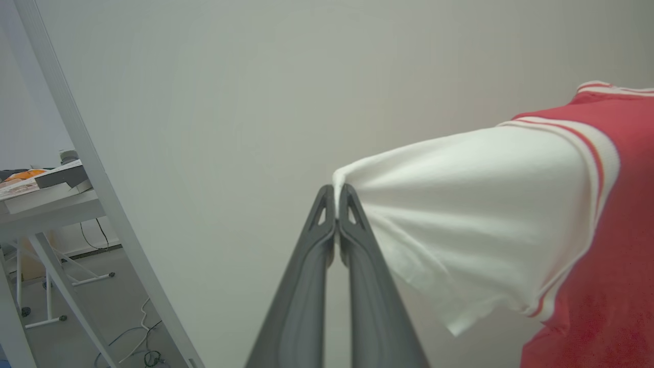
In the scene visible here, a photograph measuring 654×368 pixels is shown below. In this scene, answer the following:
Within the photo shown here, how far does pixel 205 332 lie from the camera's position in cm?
37.8

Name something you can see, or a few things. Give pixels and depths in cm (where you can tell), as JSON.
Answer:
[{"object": "slanted white post", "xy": [102, 181], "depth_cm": 26.8}, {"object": "garment", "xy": [511, 214]}, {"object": "desk", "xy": [47, 209]}, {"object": "pale wall", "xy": [230, 76], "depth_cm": 25.7}]

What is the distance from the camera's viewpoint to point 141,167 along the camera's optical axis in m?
0.275

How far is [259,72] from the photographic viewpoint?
25.9cm

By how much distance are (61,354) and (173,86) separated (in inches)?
66.87

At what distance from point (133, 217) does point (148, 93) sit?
150 mm

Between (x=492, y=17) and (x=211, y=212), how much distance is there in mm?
392

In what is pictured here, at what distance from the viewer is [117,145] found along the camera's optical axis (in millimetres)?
264

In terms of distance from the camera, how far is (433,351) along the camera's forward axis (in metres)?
0.393

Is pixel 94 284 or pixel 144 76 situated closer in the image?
pixel 144 76

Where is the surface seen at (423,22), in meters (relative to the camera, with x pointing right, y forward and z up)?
(0.103, 0.260, 0.163)

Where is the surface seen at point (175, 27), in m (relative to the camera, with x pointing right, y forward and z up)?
(-0.146, 0.237, 0.145)

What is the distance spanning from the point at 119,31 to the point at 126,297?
1885 mm

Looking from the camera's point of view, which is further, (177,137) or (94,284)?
(94,284)

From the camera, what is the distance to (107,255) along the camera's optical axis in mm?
2294

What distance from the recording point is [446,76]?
27.8 cm

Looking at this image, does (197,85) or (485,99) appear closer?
(197,85)

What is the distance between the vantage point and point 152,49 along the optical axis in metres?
0.240
